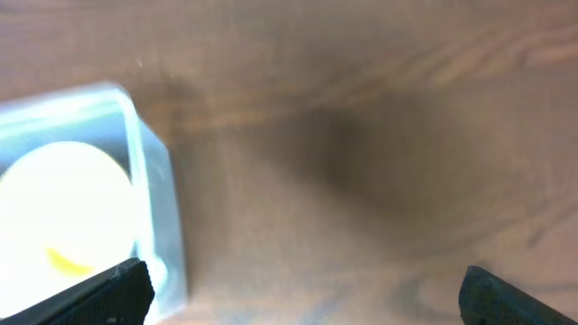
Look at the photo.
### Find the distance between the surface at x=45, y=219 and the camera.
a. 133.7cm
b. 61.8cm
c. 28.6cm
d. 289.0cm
c

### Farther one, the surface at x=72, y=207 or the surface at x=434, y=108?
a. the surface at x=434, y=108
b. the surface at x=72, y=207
a

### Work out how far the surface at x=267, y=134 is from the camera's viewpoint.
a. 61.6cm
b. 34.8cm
b

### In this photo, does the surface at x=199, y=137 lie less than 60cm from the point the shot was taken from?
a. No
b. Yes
b

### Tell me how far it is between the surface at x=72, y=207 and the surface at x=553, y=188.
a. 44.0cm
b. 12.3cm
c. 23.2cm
a

